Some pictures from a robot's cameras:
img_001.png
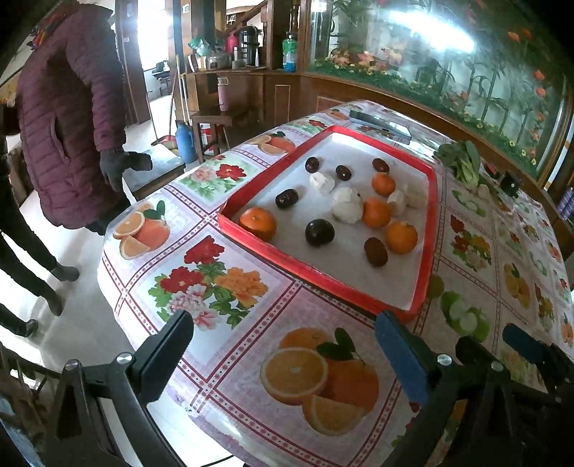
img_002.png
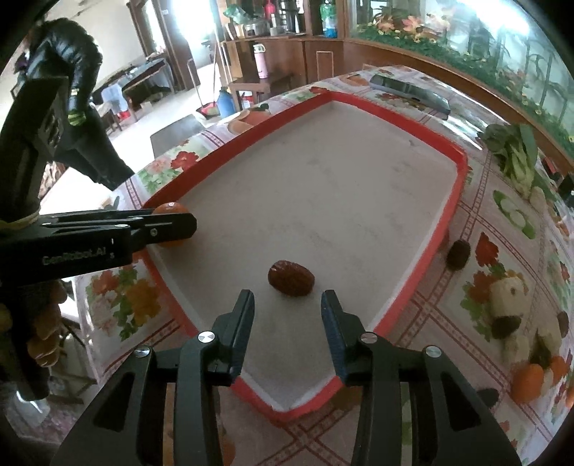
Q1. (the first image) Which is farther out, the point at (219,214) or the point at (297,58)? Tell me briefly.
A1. The point at (297,58) sits farther back.

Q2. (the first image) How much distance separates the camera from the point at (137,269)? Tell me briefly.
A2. Roughly 18.4 centimeters from the viewpoint.

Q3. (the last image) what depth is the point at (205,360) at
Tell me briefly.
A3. Estimated at 6.6 centimeters.

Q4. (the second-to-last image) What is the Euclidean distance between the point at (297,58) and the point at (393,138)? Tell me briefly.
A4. roughly 117.0 centimeters

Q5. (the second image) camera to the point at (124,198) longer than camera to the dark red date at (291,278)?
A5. Yes

